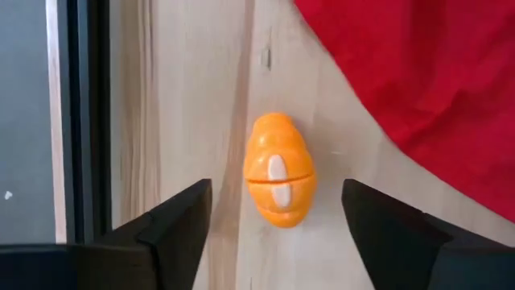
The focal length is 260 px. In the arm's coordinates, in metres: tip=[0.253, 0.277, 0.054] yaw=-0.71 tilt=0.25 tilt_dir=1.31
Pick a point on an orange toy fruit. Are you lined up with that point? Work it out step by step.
Orange toy fruit: at (278, 168)
Going straight down, the gripper lands at: (284, 175)
Gap right in the image ≈ -0.004 m
Gap up in the image ≈ 0.003 m
Image right, in the arm's axes = (cos(yaw), sin(yaw)) = (cos(-0.71), sin(-0.71)) = (0.758, -0.652)
Image up, in the arm's axes = (-sin(yaw), cos(yaw)) = (0.652, 0.758)
Move = gap right × image right + gap up × image up = -0.004 × (0.758, -0.652) + 0.003 × (0.652, 0.758) = (-0.001, 0.005) m
New position = tip + move = (0.253, 0.277) + (-0.001, 0.005) = (0.252, 0.282) m
Distance to move = √((-0.001)² + 0.005²) = 0.005 m
Lined up (within 0.02 m)? 0.005 < 0.02, so yes
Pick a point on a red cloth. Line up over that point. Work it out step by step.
Red cloth: at (422, 51)
Going straight down, the gripper lands at: (284, 175)
Gap right in the image ≈ 0.080 m
Gap up in the image ≈ 0.068 m
Image right, in the arm's axes = (cos(yaw), sin(yaw)) = (cos(-0.71), sin(-0.71)) = (0.758, -0.652)
Image up, in the arm's axes = (-sin(yaw), cos(yaw)) = (0.652, 0.758)
Move = gap right × image right + gap up × image up = 0.080 × (0.758, -0.652) + 0.068 × (0.652, 0.758) = (0.105, -0.001) m
New position = tip + move = (0.253, 0.277) + (0.105, -0.001) = (0.358, 0.276) m
Distance to move = √(0.105² + (-0.001)²) = 0.105 m
Lined up before the move (within 0.02 m)? 0.105 ≥ 0.02, so no
